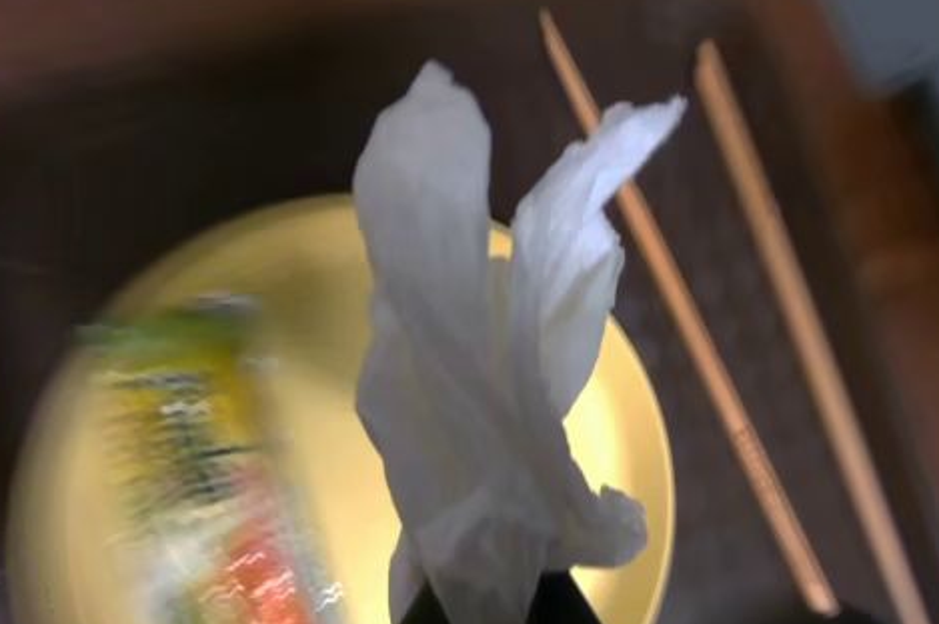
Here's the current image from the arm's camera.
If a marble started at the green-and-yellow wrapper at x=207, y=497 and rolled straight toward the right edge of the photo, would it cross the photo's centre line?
yes

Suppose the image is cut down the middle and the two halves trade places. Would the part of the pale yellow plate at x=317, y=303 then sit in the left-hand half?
no

